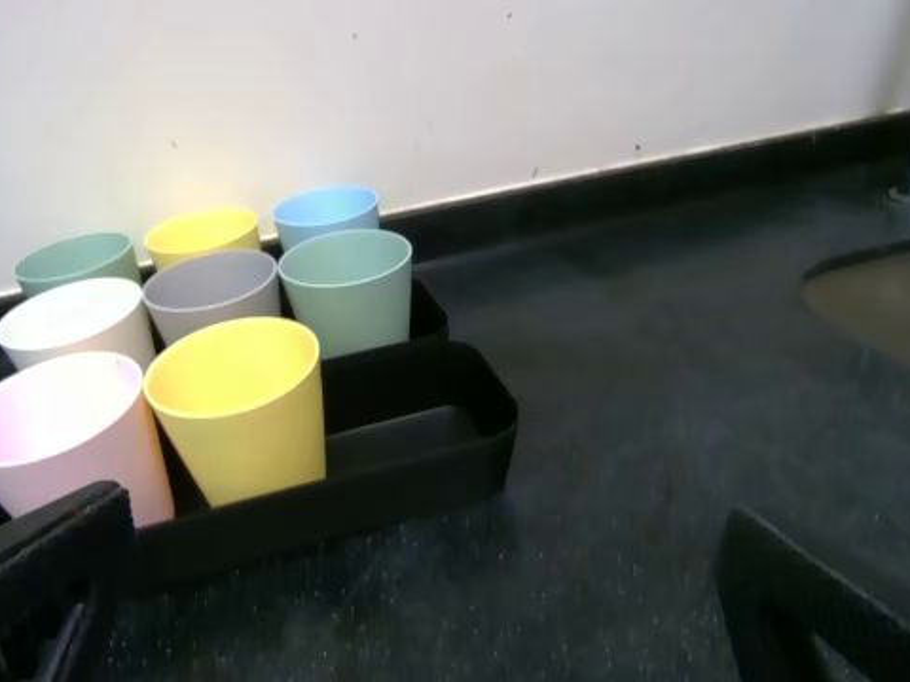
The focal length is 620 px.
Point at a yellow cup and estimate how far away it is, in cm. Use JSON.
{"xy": [236, 377], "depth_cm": 29.4}
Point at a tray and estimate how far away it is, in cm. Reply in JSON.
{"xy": [419, 404], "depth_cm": 35.0}
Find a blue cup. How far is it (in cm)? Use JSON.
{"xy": [332, 201], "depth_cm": 43.8}
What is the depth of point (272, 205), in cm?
46.8
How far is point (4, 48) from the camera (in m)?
0.381
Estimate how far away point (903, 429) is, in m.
0.307
